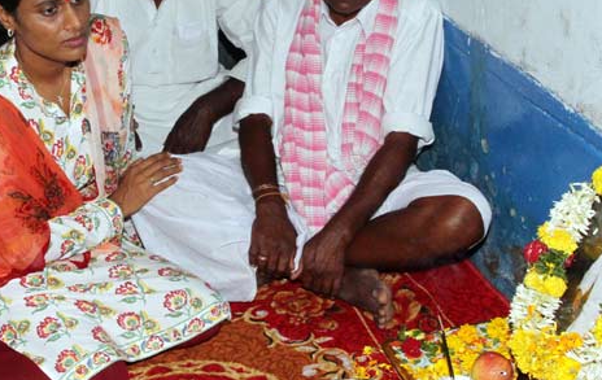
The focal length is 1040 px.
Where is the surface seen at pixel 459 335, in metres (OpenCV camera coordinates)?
(0.54, 0.50, 3.65)

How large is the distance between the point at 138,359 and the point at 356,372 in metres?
0.84

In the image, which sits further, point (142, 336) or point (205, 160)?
point (205, 160)

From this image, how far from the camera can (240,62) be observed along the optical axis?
531 cm

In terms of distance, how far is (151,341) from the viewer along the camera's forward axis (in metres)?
3.95

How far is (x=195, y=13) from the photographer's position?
17.9 ft

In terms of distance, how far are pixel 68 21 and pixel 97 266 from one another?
0.97 m

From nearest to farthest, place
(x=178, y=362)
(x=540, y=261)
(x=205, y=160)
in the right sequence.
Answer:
1. (x=540, y=261)
2. (x=178, y=362)
3. (x=205, y=160)

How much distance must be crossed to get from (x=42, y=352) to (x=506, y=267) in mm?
1923

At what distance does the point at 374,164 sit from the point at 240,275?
745 millimetres

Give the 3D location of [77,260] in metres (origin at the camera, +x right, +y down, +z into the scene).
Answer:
(-0.88, 0.27, 4.01)

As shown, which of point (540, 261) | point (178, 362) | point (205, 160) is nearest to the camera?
point (540, 261)

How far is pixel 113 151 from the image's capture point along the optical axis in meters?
4.43

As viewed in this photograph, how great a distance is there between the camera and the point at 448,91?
4.66 meters

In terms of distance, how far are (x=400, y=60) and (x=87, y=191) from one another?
4.58 feet

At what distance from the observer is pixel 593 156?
3.54 m

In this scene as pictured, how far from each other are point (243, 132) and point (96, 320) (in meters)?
1.22

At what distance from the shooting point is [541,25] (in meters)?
3.81

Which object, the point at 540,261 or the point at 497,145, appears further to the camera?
the point at 497,145

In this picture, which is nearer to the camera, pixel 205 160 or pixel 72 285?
pixel 72 285

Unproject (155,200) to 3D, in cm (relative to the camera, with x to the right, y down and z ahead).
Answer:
(-66, 5, 467)

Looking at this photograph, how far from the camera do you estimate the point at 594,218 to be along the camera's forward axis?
10.9ft

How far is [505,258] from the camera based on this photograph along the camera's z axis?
4364mm
